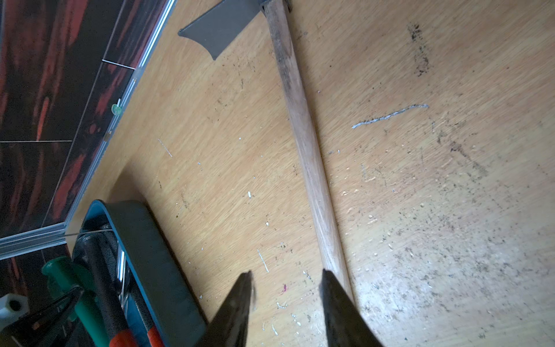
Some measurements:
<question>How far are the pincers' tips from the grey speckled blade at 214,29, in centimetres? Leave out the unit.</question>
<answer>27.1</answer>
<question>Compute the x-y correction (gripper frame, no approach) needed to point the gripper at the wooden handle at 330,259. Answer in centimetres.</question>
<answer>right: 5.0, down: 7.7</answer>
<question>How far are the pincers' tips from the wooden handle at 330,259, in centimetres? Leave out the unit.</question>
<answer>12.2</answer>
